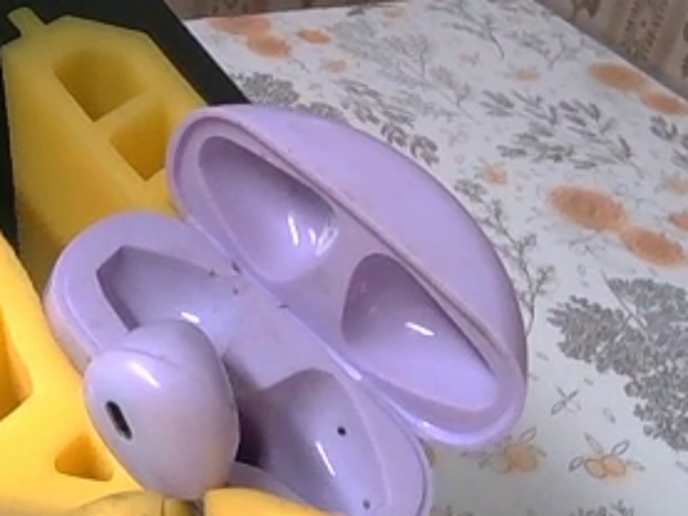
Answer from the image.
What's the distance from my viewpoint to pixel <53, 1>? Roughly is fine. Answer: 13 centimeters
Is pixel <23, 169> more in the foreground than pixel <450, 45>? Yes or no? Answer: yes
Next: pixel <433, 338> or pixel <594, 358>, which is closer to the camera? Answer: pixel <433, 338>
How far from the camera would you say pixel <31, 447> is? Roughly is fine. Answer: 9 centimeters
